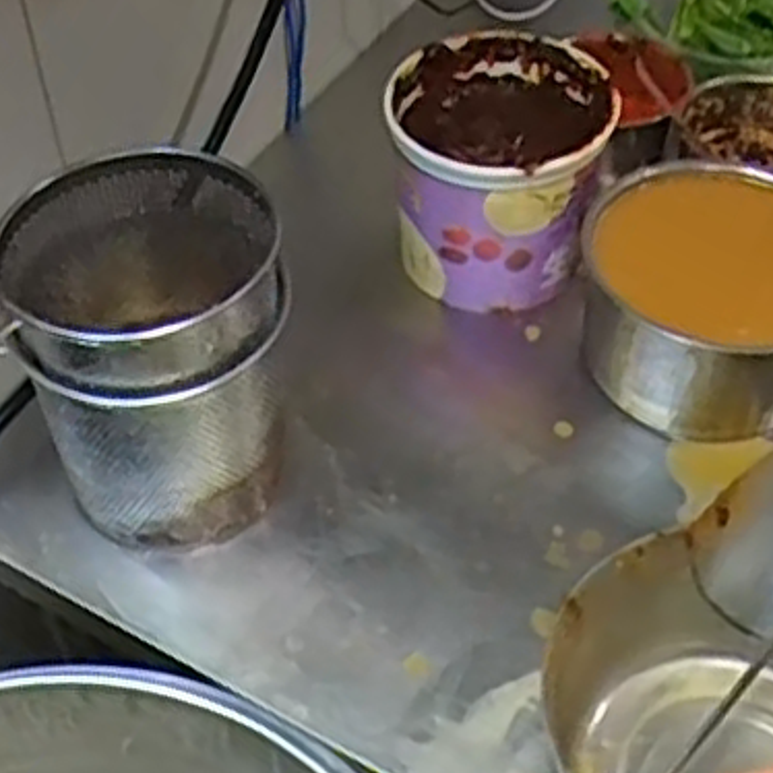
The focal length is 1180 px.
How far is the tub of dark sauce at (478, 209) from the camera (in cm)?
84.8
